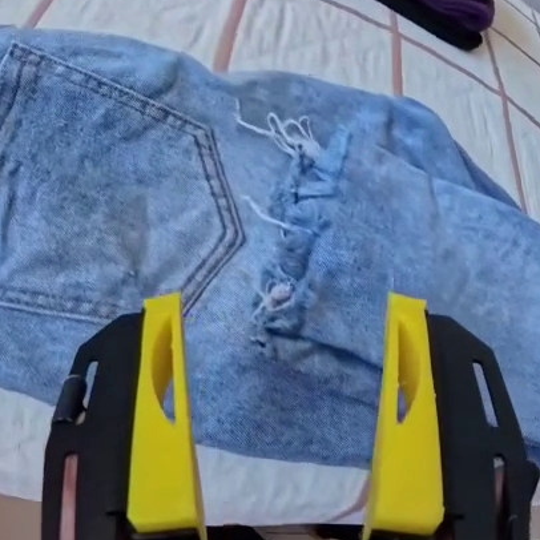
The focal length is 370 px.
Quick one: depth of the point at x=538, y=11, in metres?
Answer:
0.644
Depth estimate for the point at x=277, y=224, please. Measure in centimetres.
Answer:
26.0
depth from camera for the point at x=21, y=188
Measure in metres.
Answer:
0.198
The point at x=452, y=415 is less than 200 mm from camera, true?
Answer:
Yes
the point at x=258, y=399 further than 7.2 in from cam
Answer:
Yes
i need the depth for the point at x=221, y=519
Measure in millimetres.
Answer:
229
